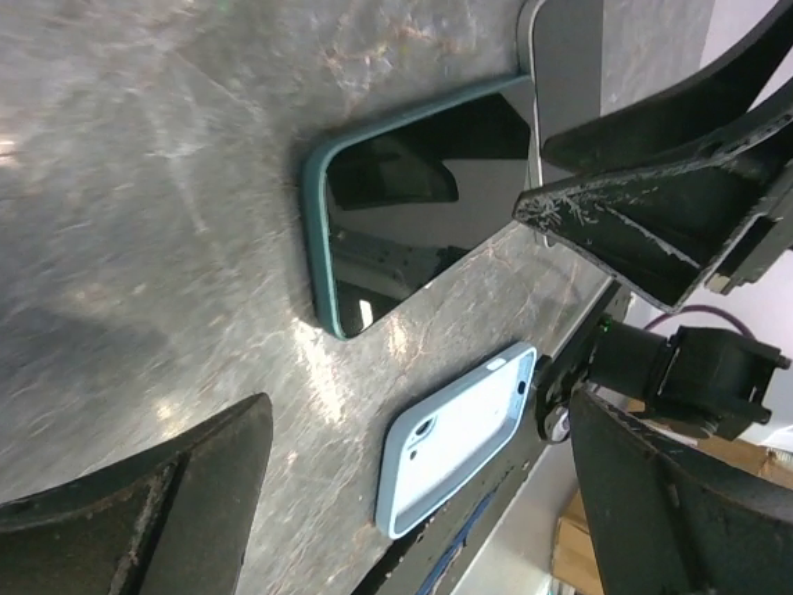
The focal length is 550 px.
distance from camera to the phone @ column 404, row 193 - 19.7 centimeters
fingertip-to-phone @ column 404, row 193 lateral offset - Left 0.6 centimeters
